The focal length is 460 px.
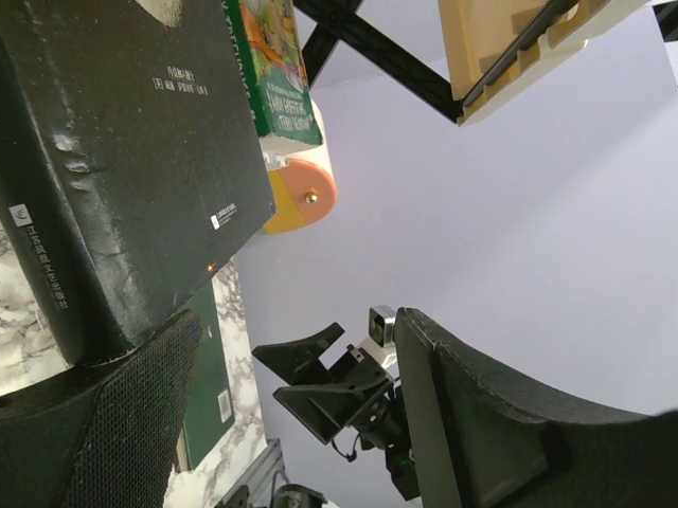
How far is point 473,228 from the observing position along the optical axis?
0.964 m

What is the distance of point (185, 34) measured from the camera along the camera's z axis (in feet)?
0.600

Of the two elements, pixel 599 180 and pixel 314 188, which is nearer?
pixel 314 188

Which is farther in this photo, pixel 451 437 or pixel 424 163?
pixel 424 163

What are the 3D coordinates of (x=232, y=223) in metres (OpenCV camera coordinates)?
(-0.043, -0.012, 0.185)

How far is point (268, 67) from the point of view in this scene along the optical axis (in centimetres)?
28.6

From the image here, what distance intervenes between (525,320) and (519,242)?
0.156 metres

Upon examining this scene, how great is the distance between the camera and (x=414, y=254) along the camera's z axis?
983mm

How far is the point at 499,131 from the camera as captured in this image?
3.176 feet

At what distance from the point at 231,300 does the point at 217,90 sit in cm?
75.7

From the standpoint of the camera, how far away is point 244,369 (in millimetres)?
918

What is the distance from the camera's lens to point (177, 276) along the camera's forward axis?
0.132 meters

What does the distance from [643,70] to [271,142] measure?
949 millimetres

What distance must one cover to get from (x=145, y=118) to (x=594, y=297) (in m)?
0.964

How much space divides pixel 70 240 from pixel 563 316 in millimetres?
974

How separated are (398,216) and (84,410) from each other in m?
0.945

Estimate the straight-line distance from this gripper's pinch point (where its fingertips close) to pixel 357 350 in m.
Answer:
0.437

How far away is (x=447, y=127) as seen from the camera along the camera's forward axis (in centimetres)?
99.1

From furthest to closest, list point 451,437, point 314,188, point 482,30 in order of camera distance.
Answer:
point 314,188 → point 482,30 → point 451,437

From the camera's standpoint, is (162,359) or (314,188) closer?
(162,359)

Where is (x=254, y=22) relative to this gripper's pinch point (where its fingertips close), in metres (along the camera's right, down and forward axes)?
(-0.038, -0.161, 0.129)

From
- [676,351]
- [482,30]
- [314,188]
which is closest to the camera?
[482,30]

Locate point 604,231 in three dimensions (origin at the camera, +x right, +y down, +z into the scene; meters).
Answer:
(0.518, -0.044, 0.915)

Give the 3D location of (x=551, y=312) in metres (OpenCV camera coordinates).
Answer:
(0.421, 0.117, 0.926)

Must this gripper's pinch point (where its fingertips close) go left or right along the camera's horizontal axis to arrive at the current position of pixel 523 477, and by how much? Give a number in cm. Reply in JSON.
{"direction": "right", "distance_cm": 3.8}

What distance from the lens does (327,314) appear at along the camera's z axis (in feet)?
3.270

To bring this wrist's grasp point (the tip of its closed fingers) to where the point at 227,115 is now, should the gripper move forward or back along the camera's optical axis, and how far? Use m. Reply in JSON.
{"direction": "forward", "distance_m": 0.056}
